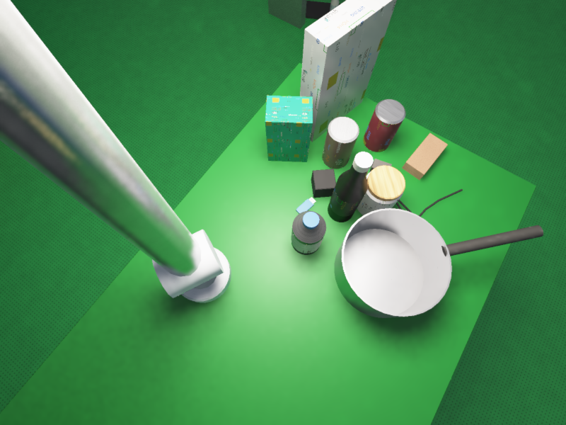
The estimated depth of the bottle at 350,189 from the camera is 60 cm.
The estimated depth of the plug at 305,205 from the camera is 75 cm.
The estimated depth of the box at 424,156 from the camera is 77 cm.
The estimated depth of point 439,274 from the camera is 63 cm.
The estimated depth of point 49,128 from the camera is 23 cm.
